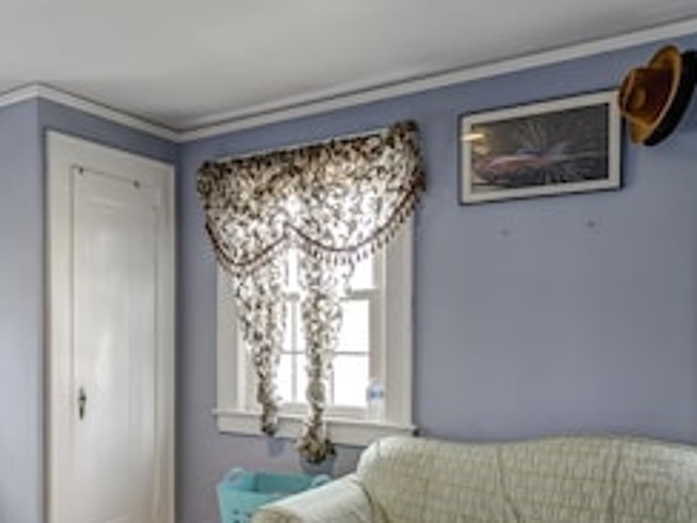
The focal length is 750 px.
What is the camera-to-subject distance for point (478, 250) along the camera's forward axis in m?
3.44

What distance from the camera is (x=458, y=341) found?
3436mm

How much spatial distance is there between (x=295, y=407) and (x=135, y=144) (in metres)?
1.62

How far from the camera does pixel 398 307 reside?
3570 mm

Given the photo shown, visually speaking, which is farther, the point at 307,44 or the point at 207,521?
the point at 207,521

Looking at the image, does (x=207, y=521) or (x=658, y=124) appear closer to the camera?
(x=658, y=124)

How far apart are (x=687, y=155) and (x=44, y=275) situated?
262 cm

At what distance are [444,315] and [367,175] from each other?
730 mm

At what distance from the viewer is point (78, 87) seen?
339 cm

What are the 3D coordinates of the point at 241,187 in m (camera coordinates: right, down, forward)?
(-0.58, -0.38, 3.88)

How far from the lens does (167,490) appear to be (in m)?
3.95

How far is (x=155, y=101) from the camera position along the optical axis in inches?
145

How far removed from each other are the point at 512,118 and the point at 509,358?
3.26ft

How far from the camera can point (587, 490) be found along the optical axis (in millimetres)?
2852

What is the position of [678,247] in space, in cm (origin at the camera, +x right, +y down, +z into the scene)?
(114, -3, 312)

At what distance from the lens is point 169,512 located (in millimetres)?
3951

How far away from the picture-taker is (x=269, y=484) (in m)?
3.62

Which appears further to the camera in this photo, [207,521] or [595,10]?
[207,521]

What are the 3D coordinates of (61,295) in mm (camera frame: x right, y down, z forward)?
(-1358, 159, 3310)

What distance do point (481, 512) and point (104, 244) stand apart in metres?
2.11

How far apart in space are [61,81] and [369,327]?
72.6 inches
